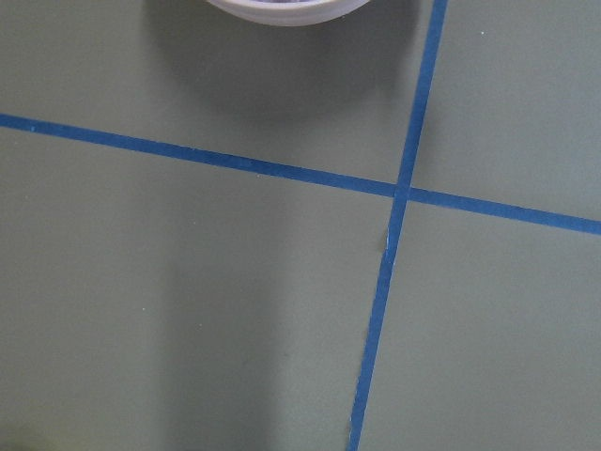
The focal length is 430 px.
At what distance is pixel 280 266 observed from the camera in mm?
334

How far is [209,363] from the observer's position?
34.0cm

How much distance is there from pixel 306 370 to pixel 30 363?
0.724 feet

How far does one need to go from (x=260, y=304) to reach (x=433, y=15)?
253 mm

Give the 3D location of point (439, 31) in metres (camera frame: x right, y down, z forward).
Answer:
(0.101, -0.142, 0.321)

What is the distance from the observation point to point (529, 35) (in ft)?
1.045

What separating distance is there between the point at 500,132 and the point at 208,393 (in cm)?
30.0

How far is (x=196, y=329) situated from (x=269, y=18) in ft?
0.751

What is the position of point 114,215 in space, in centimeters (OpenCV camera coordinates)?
(-14.6, -0.7, 33.7)

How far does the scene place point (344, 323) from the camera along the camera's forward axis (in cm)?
33.4

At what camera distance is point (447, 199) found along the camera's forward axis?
326 millimetres

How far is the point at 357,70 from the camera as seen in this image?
0.324 metres

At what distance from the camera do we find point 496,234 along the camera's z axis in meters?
0.326

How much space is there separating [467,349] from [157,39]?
334 millimetres

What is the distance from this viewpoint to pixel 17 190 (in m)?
0.340

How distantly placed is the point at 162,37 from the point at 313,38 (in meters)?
0.114

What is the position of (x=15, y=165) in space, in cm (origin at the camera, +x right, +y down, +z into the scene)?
(-22.4, -4.6, 33.9)

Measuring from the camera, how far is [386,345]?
0.334 m
